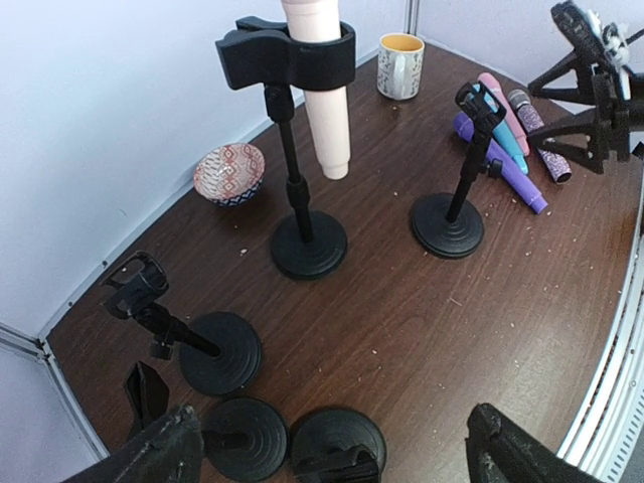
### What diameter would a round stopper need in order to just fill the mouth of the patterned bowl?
0.109 metres

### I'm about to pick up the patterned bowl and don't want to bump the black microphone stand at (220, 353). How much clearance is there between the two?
0.158 metres

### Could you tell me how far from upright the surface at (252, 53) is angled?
3°

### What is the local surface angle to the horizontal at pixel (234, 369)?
3°

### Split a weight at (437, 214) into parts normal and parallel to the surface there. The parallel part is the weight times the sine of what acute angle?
6°

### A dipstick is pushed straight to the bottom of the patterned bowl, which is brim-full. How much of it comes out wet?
0.044 metres

